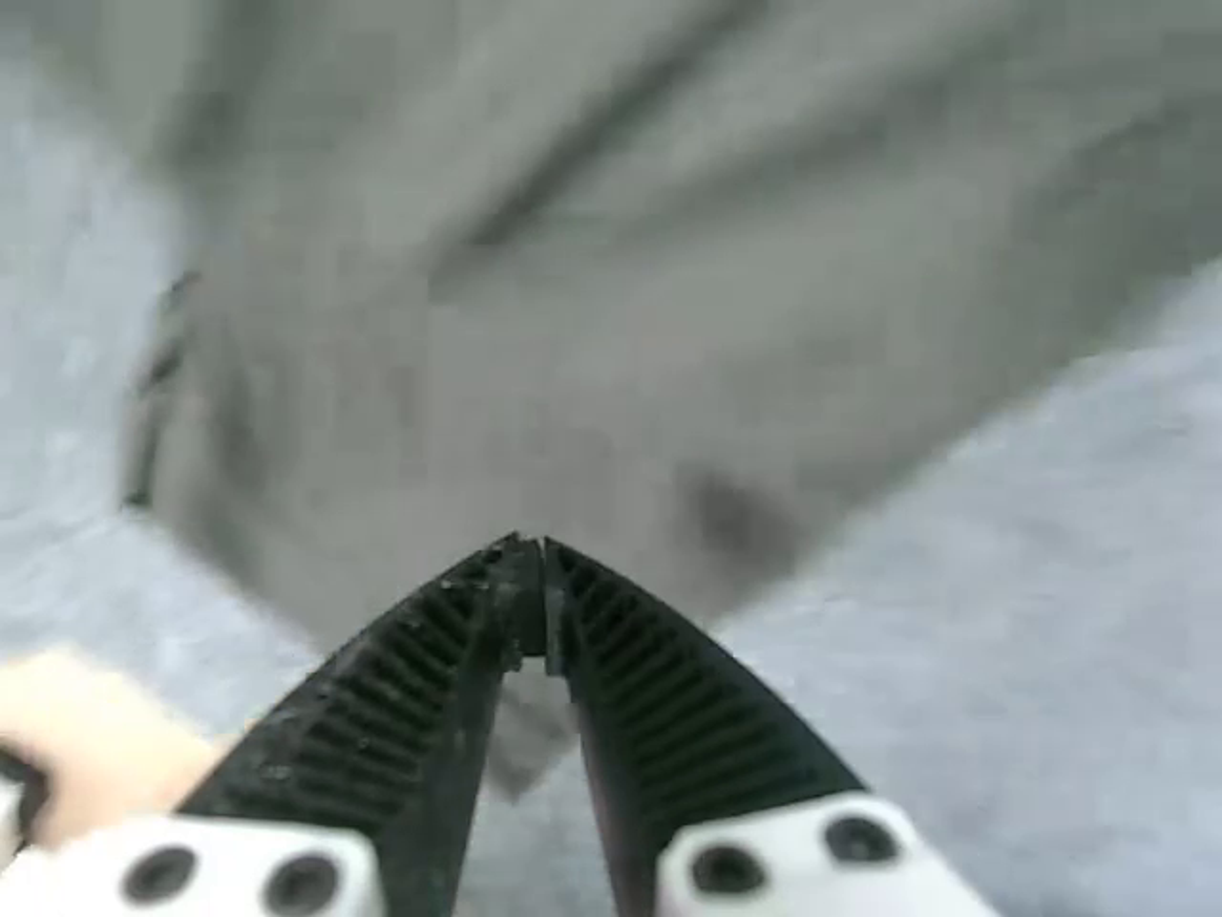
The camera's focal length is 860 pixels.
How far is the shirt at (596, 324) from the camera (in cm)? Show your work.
Physical size ~ 19.1 cm
Edges: (163, 324), (1116, 324)
Size in pixels = 1116 - 163 = 953 px
Depth = focal length * physical size / size in pixels = 860 * 19.1 / 953 = 17.2 cm
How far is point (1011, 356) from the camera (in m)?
0.18
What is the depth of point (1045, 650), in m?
0.21
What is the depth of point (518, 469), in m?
0.18
